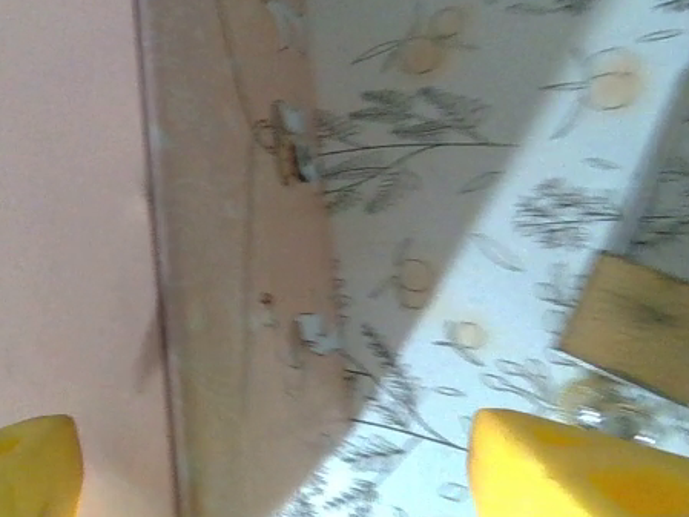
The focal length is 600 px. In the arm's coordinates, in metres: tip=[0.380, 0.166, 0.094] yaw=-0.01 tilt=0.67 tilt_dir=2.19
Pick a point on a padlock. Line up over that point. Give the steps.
Padlock: pixel (642, 326)
Spot straight below the gripper: (394, 365)
Offset right in the picture: about 0.059 m
Offset up in the picture: about 0.012 m
Picture right, in the arm's axes = (cos(yaw), sin(yaw)) = (cos(-0.01), sin(-0.01)) = (1.000, -0.010)
Picture up, in the arm's axes = (-sin(yaw), cos(yaw)) = (0.010, 1.000)
Move = offset right * picture right + offset up * picture up = 0.059 * (1.000, -0.010) + 0.012 * (0.010, 1.000) = (0.059, 0.011) m
Goal = tip + move = (0.380, 0.166) + (0.059, 0.011) = (0.439, 0.177) m
Distance to move = sqrt(0.059^2 + 0.011^2) = 0.060 m
Lined up before moving (within 0.02 m)? 0.060 >= 0.02, so no
